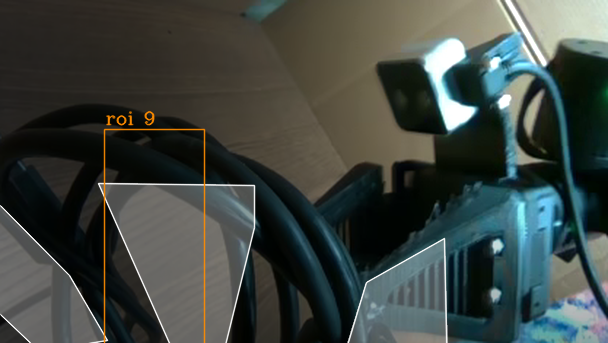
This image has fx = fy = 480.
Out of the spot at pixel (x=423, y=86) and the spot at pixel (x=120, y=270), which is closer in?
the spot at pixel (x=423, y=86)
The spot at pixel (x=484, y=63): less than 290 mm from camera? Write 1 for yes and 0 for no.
1
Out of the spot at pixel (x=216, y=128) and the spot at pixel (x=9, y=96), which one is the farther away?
the spot at pixel (x=216, y=128)
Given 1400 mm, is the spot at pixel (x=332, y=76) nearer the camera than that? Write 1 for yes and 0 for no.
1
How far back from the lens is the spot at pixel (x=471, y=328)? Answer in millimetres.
186 mm
